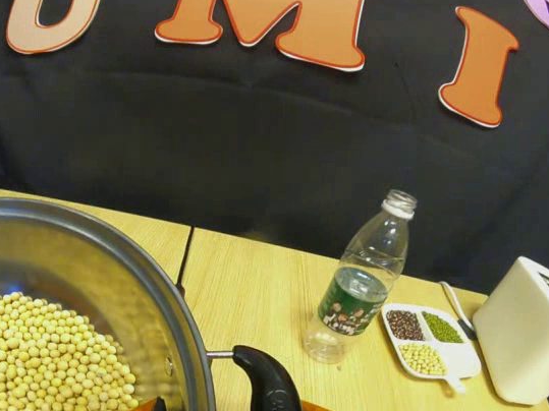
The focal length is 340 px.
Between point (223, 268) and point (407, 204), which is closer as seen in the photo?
point (407, 204)

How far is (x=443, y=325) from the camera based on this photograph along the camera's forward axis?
460 mm

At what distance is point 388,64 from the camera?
517 mm

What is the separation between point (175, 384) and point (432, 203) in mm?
651

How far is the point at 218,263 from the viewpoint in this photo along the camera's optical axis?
48.1cm

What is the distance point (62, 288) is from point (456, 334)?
54.9 centimetres

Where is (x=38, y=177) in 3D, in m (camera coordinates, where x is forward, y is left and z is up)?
(0.599, 0.524, 0.099)

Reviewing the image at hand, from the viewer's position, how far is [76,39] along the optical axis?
470mm

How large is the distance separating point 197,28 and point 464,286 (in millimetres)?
902

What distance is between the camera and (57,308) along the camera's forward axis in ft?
0.610

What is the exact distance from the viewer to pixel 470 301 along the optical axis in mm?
585

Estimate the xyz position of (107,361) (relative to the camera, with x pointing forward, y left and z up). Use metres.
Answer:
(0.166, 0.106, -0.111)

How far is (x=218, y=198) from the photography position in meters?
0.638

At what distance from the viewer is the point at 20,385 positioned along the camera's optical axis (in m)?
0.123

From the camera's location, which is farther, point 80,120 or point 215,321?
point 80,120

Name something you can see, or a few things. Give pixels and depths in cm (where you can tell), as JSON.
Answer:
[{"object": "white box", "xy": [537, 327]}, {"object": "pot", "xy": [48, 237], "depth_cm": 17.4}, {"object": "water bottle", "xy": [365, 278]}]

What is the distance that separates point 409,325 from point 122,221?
0.518 metres

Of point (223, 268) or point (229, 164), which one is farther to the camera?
point (229, 164)
